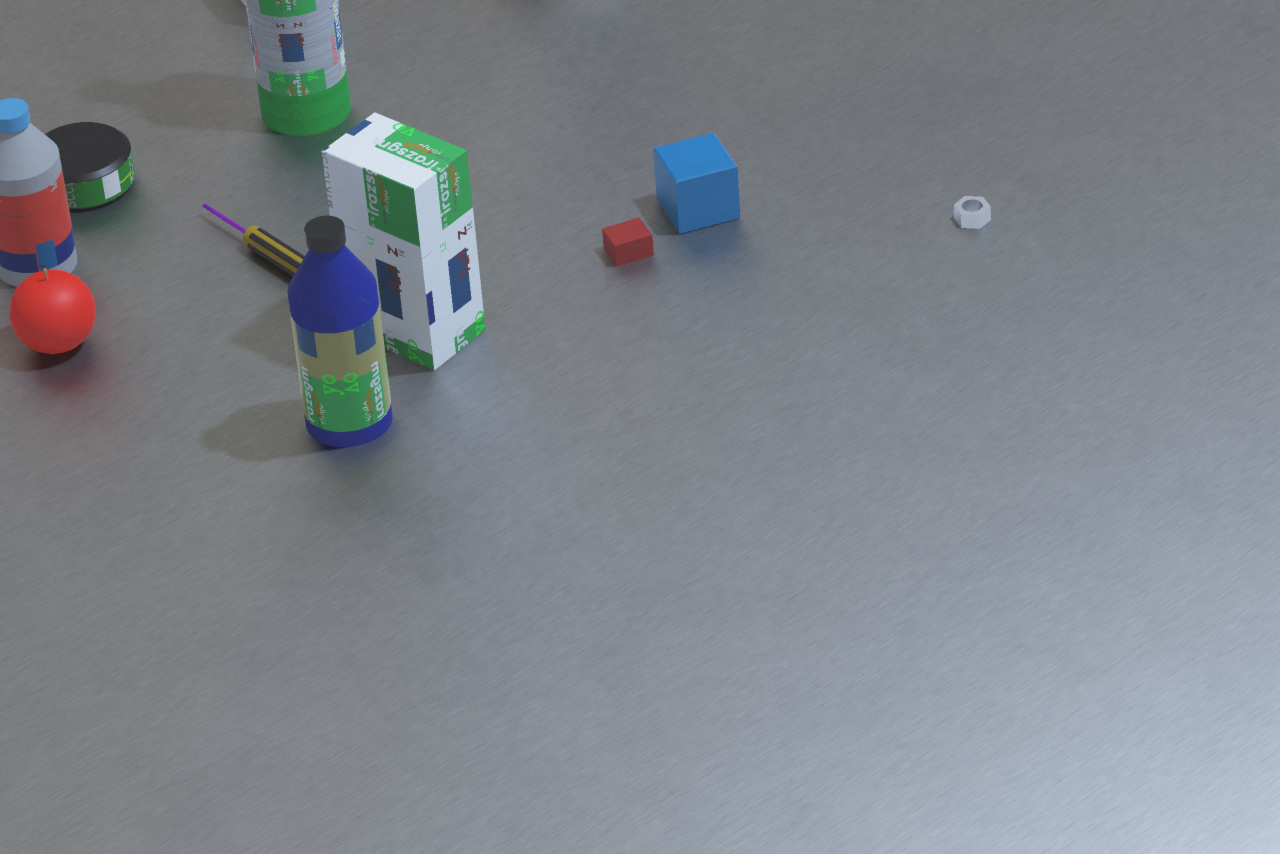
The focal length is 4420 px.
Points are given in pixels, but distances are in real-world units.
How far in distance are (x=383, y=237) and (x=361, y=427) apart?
148mm

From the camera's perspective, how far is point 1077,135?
3626mm

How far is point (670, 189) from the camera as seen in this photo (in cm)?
353.9

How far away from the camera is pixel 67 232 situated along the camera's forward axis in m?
3.541

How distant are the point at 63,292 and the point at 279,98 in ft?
1.065

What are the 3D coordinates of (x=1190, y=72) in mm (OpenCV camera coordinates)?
(460, -296, 3687)

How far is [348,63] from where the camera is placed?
12.385 ft

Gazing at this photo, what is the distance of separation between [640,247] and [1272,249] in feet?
1.641

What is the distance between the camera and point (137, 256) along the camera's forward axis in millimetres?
3572

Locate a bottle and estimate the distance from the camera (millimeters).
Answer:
(31, 199), 3495 millimeters

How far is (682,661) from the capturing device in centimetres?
314.4

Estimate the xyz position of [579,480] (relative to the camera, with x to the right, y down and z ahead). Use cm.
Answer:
(-4.5, 4.0, 331.2)

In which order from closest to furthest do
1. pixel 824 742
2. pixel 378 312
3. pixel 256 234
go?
pixel 824 742
pixel 378 312
pixel 256 234

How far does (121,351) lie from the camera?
3.473m

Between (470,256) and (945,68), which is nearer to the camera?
(470,256)

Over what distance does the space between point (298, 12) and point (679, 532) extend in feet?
2.076

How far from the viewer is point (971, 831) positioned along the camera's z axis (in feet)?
9.811

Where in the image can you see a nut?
(972,212)

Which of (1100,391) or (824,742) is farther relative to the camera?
(1100,391)
